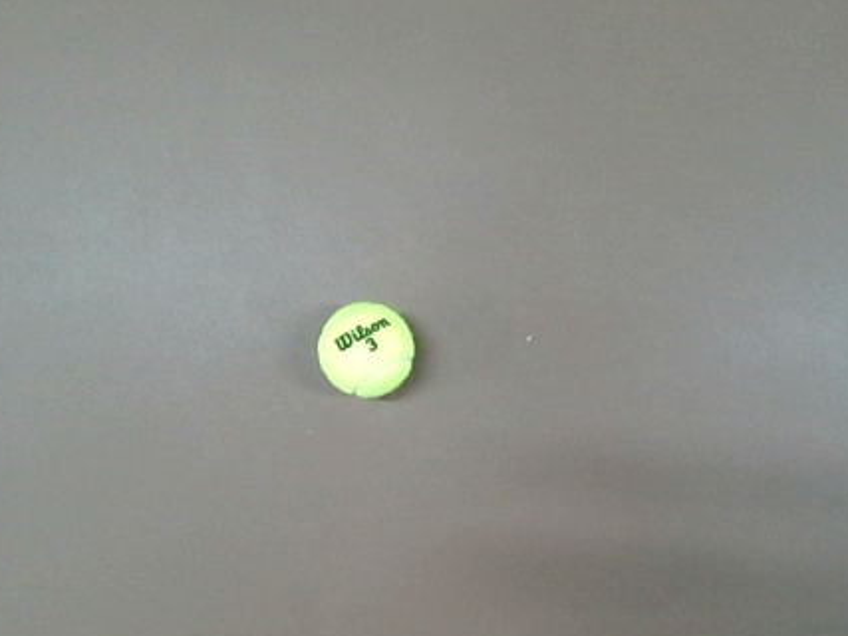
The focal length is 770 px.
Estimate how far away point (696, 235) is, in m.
0.591
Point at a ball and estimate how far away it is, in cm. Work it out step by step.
Location: (364, 342)
Opposite edges: (318, 349), (414, 349)
Size in the image = 414 - 318 = 96 px
Actual size ≈ 6.7 cm
Distance = focal length × actual size / size in the image = 770 × 6.7 / 96 = 53.7 cm
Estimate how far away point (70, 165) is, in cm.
57.8
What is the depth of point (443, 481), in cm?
60.2
